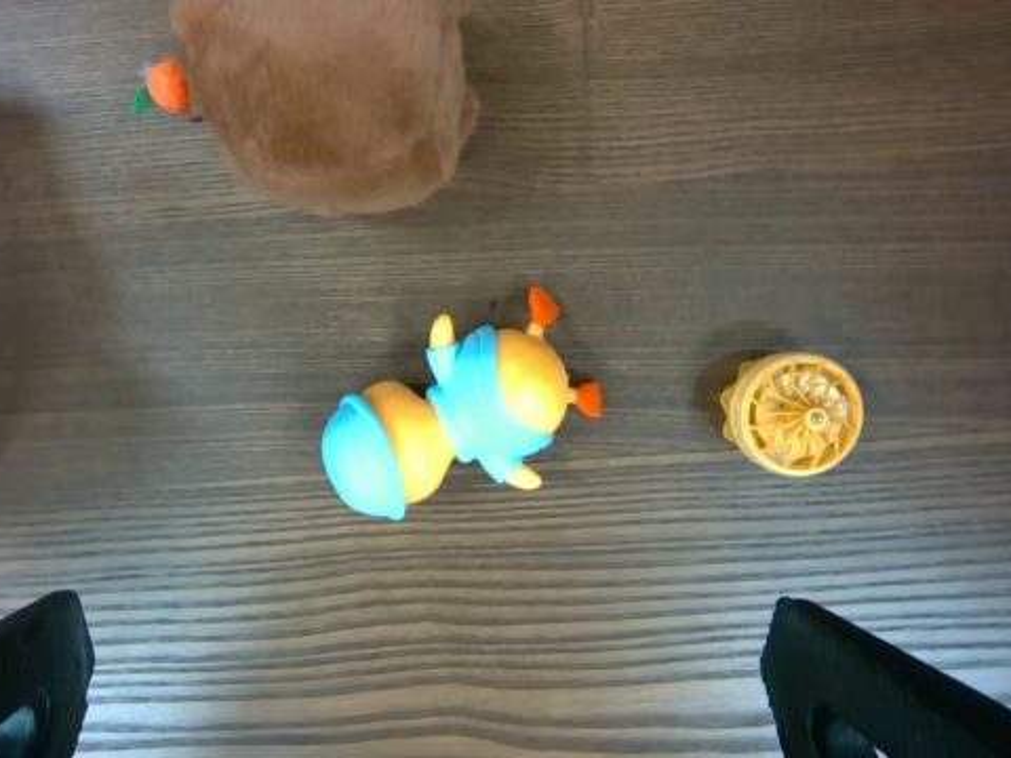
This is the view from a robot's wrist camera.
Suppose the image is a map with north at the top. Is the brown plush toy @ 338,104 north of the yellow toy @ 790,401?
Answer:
yes
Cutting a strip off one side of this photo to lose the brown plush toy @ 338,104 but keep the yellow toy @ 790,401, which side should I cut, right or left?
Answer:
left
